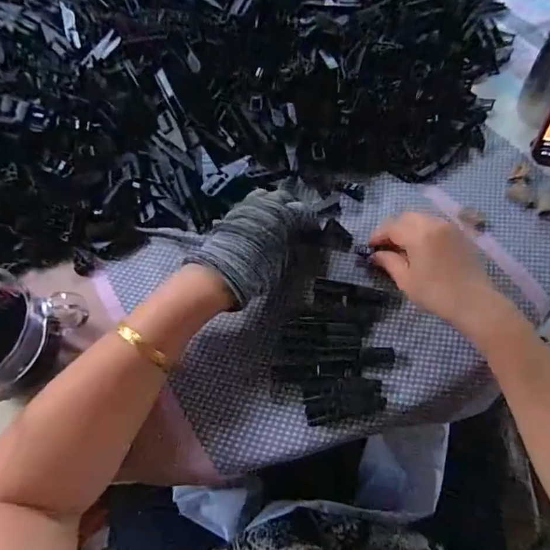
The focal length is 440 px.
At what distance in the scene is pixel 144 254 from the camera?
42.7 cm

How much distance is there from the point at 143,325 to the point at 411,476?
40.2 centimetres

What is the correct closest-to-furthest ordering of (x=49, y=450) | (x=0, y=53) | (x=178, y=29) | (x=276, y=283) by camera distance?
(x=49, y=450)
(x=276, y=283)
(x=178, y=29)
(x=0, y=53)

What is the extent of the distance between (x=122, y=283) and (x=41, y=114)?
0.591ft

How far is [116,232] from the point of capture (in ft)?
1.408

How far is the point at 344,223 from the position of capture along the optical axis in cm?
42.9

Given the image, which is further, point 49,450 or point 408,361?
point 408,361

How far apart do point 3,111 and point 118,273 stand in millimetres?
186

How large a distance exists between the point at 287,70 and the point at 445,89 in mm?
171

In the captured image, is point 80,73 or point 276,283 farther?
point 80,73

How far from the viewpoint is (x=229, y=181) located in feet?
1.377

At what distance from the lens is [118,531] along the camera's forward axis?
566 millimetres

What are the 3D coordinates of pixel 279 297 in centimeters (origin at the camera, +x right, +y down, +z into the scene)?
(0.5, 2.0, 36.7)

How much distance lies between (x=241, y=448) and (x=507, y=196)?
353mm

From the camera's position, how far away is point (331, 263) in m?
0.405

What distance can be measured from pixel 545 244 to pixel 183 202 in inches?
13.89

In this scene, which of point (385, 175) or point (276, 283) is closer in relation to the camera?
point (276, 283)

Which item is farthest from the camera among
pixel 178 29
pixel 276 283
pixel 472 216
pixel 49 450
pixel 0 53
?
pixel 0 53

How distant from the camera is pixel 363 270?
40.0 centimetres

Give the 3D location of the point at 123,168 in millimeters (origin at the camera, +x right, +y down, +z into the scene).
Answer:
(-145, -102, 443)

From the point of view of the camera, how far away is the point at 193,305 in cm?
33.2

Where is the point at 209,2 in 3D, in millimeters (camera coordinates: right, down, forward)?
(-65, -277, 469)

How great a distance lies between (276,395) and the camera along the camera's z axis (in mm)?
351
